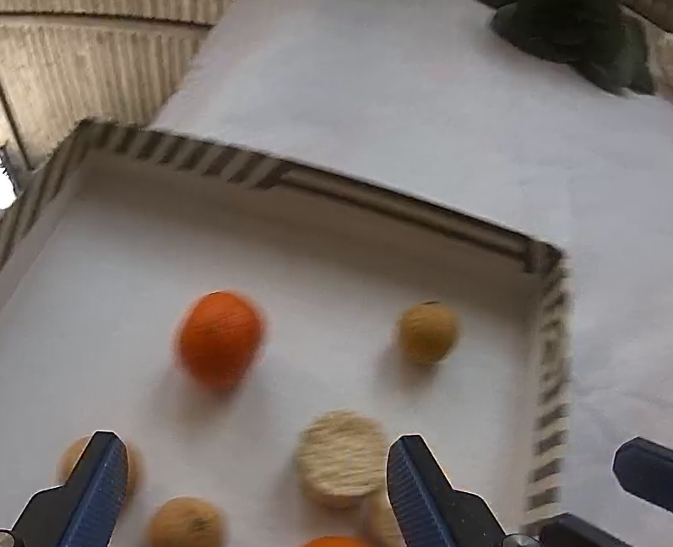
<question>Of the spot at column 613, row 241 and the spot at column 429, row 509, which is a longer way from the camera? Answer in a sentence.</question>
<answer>Depth comparison of the spot at column 613, row 241 and the spot at column 429, row 509: the farther is the spot at column 613, row 241.</answer>
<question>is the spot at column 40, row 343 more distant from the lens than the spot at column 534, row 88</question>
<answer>no</answer>
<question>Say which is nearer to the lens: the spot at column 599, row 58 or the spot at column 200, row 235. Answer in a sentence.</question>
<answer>The spot at column 599, row 58 and the spot at column 200, row 235 differ in depth, and the closer of them is the spot at column 200, row 235.</answer>
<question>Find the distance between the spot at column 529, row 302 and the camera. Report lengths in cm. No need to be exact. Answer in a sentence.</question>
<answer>The camera is separated from the spot at column 529, row 302 by 22 cm.</answer>
